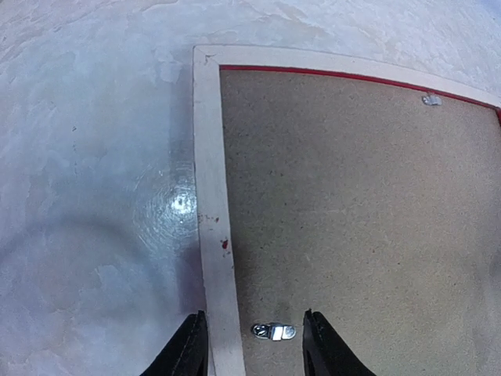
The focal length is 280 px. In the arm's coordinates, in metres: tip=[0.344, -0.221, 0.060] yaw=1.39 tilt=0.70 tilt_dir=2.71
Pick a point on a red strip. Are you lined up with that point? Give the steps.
Red strip: pixel (282, 70)
Going straight down, the gripper lands at: (241, 308)
Offset right in the picture ≈ 0.029 m
Offset up in the picture ≈ 0.135 m
Picture right, in the arm's axes = (cos(yaw), sin(yaw)) = (cos(1.39), sin(1.39)) = (0.180, 0.984)
Picture up, in the arm's axes = (-sin(yaw), cos(yaw)) = (-0.984, 0.180)
Move = offset right · picture right + offset up · picture up = 0.029 · (0.180, 0.984) + 0.135 · (-0.984, 0.180) = (-0.128, 0.053) m
New position = tip + move = (0.344, -0.221) + (-0.128, 0.053) = (0.216, -0.168) m
Distance to move = √((-0.128)² + 0.053²) = 0.139 m
Lined up (within 0.02 m)? 0.139 ≥ 0.02, so no
